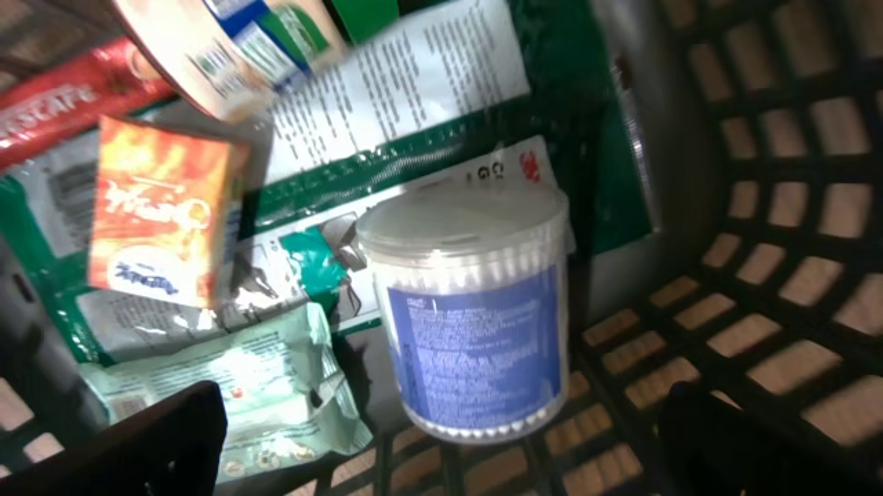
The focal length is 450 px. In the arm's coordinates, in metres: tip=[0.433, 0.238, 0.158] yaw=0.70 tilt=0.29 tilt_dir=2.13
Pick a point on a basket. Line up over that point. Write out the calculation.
Basket: at (740, 310)
Going straight down, the gripper lands at: (435, 328)
Error right in the image ≈ 0.120 m
Error up in the image ≈ -0.003 m
Image right, in the arm's axes = (cos(yaw), sin(yaw)) = (cos(0.70), sin(0.70)) = (0.765, 0.644)
Image up, in the arm's axes = (-sin(yaw), cos(yaw)) = (-0.644, 0.765)
Move = error right × image right + error up × image up = 0.120 × (0.765, 0.644) + (-0.003) × (-0.644, 0.765) = (0.094, 0.075) m
Goal = tip + move = (0.433, 0.238) + (0.094, 0.075) = (0.527, 0.313) m
Distance to move = √(0.094² + 0.075²) = 0.120 m
Already lined up (within 0.02 m)? 0.120 ≥ 0.02, so no
